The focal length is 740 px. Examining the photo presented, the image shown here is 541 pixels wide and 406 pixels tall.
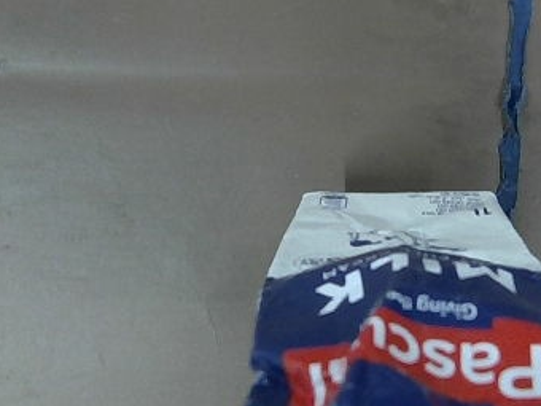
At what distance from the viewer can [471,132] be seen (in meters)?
0.298

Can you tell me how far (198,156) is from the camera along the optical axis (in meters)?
0.313

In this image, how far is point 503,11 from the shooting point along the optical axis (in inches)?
11.39

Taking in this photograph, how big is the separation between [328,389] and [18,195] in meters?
0.233

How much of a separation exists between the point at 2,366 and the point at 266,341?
0.228 m

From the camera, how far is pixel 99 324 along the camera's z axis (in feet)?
1.081

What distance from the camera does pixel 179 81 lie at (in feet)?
1.012

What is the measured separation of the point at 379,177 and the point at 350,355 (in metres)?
0.185

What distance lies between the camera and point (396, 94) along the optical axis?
0.299 meters

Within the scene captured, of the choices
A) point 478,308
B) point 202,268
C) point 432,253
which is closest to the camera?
point 478,308

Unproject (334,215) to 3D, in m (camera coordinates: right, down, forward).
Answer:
(0.022, 0.004, 0.248)

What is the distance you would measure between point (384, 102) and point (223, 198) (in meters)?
0.078

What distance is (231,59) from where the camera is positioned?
0.305 m

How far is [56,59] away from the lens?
313 millimetres

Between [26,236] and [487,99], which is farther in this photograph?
[26,236]

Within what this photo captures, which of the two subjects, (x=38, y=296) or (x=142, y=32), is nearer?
(x=142, y=32)

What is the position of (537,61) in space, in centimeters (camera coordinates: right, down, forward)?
(10.7, -5.7, 29.1)

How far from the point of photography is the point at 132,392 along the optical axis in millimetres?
333

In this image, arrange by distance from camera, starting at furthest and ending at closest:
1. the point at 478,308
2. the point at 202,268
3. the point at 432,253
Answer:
1. the point at 202,268
2. the point at 432,253
3. the point at 478,308

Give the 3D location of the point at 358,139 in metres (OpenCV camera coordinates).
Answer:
(0.036, -0.026, 0.304)

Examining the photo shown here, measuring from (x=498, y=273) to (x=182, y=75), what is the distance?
0.183 metres

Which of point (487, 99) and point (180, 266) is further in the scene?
point (180, 266)

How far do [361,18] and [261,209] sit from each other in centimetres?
8.8
